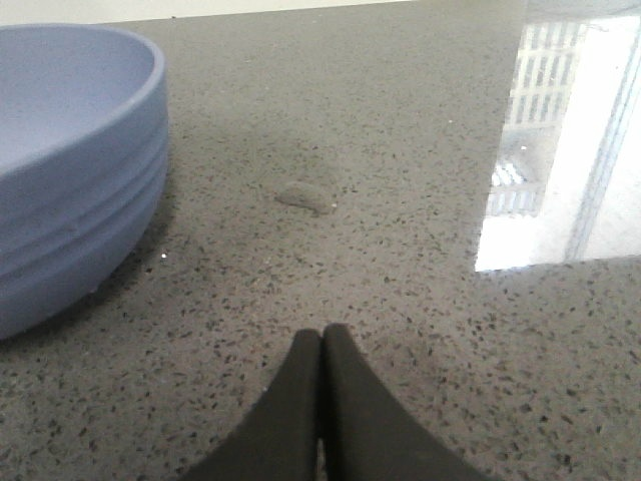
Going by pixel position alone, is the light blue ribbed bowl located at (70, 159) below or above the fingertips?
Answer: above
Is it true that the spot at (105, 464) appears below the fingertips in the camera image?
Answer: yes
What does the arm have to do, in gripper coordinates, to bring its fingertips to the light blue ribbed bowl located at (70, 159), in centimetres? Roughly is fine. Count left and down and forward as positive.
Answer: [6, -5, 2]
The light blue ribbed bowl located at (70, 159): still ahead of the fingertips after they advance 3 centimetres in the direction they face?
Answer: no
